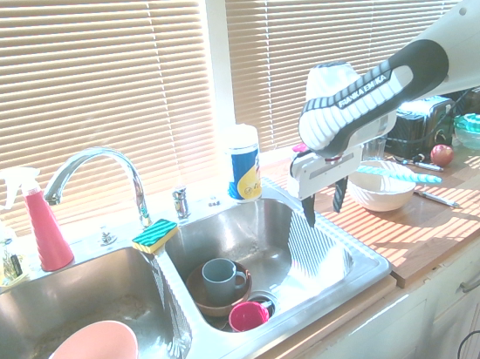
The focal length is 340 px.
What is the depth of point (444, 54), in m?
0.388
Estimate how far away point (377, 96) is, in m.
0.446
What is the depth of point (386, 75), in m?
0.430
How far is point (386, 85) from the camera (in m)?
0.434
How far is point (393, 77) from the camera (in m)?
0.425
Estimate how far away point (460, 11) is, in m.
0.386
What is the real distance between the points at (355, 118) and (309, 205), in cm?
29.3
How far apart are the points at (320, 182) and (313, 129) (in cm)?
20.3
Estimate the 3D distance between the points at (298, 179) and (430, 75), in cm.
32.5
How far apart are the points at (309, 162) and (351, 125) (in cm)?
18.7
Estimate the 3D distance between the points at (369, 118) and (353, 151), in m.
0.293
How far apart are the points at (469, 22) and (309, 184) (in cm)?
39.3
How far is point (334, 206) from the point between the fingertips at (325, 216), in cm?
4.0
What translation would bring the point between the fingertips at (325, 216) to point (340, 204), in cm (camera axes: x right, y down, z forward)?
3.8, -2.7, 0.8
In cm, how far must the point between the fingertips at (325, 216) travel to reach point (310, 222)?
5.0
